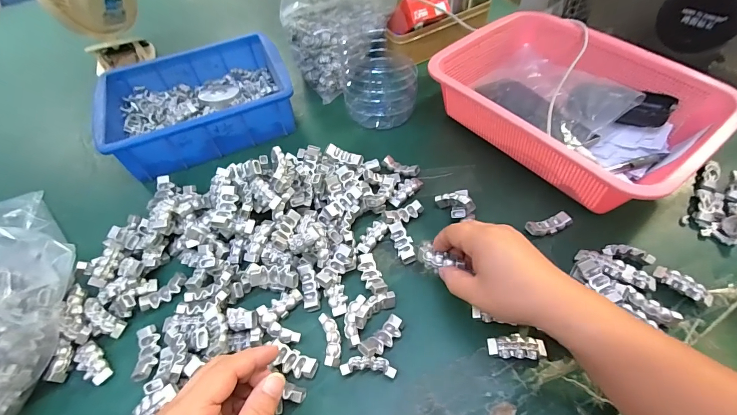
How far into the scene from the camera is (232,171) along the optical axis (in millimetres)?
387

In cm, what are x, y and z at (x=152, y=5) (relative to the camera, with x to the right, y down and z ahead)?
(-47.0, -43.8, 75.5)

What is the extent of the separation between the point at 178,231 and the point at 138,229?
62mm

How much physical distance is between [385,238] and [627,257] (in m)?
0.250

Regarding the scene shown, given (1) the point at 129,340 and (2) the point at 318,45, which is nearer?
(1) the point at 129,340

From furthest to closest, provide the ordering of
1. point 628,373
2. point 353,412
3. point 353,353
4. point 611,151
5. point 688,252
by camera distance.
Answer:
1. point 611,151
2. point 688,252
3. point 353,353
4. point 353,412
5. point 628,373

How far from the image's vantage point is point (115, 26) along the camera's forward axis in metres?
0.590

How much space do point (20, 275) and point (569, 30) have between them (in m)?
0.691

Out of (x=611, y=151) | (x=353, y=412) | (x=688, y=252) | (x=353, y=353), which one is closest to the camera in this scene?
(x=353, y=412)

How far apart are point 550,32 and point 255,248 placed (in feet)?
1.590

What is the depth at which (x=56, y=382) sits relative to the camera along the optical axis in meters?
0.312

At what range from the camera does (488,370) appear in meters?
0.305

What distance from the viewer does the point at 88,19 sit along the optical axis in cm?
55.3

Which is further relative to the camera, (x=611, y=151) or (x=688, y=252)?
(x=611, y=151)

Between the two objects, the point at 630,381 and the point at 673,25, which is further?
the point at 673,25

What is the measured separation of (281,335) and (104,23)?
0.603m

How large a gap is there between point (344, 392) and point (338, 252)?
127mm

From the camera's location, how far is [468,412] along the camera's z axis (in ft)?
0.946

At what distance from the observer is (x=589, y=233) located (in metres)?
0.381

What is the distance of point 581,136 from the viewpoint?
40.1 centimetres

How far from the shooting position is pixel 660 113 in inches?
16.04

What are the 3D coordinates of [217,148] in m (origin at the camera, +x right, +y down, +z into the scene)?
(-0.204, -0.080, 0.470)

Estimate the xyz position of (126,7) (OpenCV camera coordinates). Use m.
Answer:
(-0.407, -0.337, 0.584)
